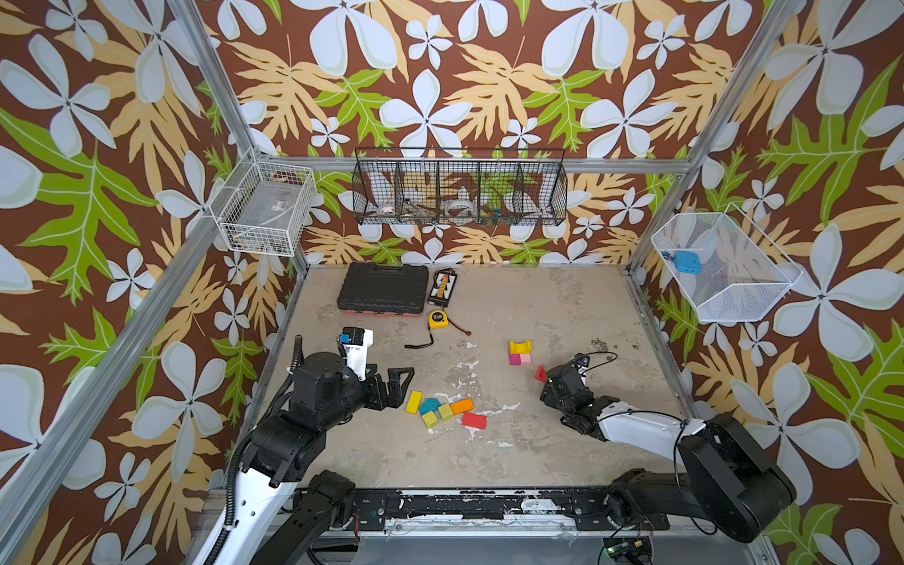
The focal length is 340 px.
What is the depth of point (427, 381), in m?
0.961
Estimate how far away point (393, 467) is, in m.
0.817
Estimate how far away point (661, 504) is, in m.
0.572
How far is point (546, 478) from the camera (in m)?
0.805
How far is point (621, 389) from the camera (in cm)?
94.7
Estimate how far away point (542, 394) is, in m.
0.867
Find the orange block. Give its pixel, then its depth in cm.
(466, 405), 90.6 cm
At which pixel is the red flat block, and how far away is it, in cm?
(468, 420), 88.8 cm
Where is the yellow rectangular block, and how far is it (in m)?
(415, 401), 0.906 m
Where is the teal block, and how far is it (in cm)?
(429, 404), 88.2 cm
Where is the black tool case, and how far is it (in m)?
(380, 293), 1.101 m
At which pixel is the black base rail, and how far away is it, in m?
(576, 510), 0.753 m
